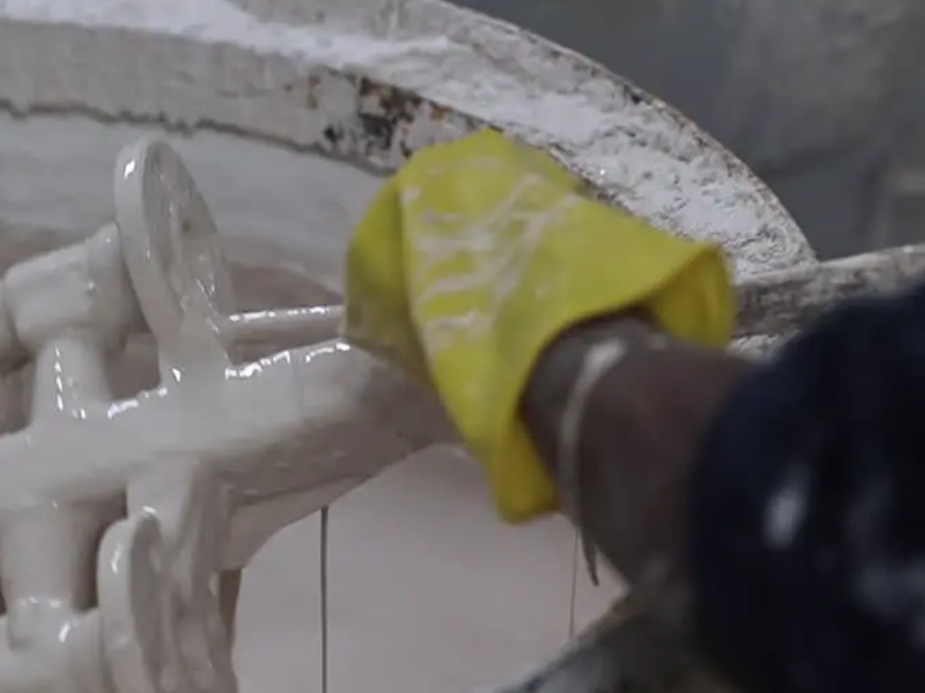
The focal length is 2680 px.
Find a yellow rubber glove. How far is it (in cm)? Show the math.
Position in the image: (511, 286)
Opposite edges: (348, 279), (733, 301)
Apparent size = √((733 − 348)² + (301 − 279)²) = 386 px
Real size ≈ 14.4 cm
Distance = focal length × real size / apparent size = 2680 × 14.4 / 386 = 100.0 cm
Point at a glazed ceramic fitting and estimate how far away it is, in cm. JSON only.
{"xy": [78, 505], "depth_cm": 118.5}
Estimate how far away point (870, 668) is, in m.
0.81
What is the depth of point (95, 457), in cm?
117.9
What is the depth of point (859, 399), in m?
0.80
